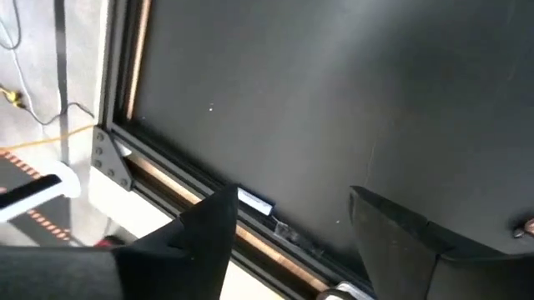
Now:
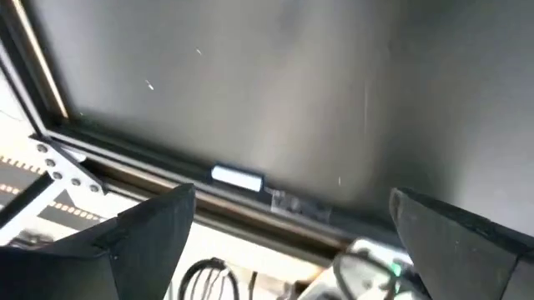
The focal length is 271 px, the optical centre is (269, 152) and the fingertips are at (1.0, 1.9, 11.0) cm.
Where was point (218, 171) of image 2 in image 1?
[238, 191]
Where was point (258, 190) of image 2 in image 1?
[267, 214]
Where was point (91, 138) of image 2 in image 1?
[143, 139]
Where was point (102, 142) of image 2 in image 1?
[150, 144]
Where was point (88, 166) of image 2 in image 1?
[126, 162]
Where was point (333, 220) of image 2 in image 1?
[324, 259]
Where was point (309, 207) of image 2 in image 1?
[306, 241]
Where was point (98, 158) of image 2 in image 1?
[140, 156]
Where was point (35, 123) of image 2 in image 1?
[106, 114]
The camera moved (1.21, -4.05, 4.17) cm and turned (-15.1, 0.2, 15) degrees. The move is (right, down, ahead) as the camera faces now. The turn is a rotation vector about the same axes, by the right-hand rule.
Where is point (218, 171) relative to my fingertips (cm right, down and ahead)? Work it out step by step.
Same point in image 1: (238, 191)
Lens distortion: small
Corrected for the turn = (238, 191) rotated by (15.1, -0.2, -15) degrees = (239, 127)
Shift in y = 127 - 171 = -44 px
Pixels from centre = 127 - 152 = -25 px
Depth = (focal length × move down - pixels from centre × move ahead) / shift = (271 × (-4.05) - (-25) × 4.17) / (-44) = (-1097.55 - (-104.25)) / (-44) = -993.3 / (-44) = 22.6 cm
Right of the camera = (x - centre x) × depth / focal length = (218 - 269) × 22.6 / 271 = -4.3 cm
Down from the camera = (y - centre y) × depth / focal length = (171 - 152) × 22.6 / 271 = 1.6 cm
From the fingertips = (right, down, depth) - fingertips = (-4.3, 1.6, 22.6) - (1.0, 1.9, 11.0) = (-5.3, -0.3, 11.6) cm
Between the fingers? no
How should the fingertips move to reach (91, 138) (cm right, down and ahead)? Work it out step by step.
Same point in image 1: (143, 139)
Lens distortion: small
Corrected for the turn = (143, 139) rotated by (15.1, -0.2, -15) degrees = (129, 101)
Shift in x = 129 - 91 = 38 px
Pixels from centre = 129 - 269 = -140 px
Depth = (focal length × move right - pixels from centre × move ahead) / shift = (271 × 1.21 - (-140) × 4.17) / 38 = (327.91 - (-583.8)) / 38 = 911.71 / 38 = 24.0 cm
Right of the camera = (x - centre x) × depth / focal length = (91 - 269) × 24.0 / 271 = -15.8 cm
Down from the camera = (y - centre y) × depth / focal length = (138 - 152) × 24.0 / 271 = -1.2 cm
From the fingertips = (right, down, depth) - fingertips = (-15.8, -1.2, 24.0) - (1.0, 1.9, 11.0) = (-16.8, -3.1, 13.0) cm
Between the fingers? no
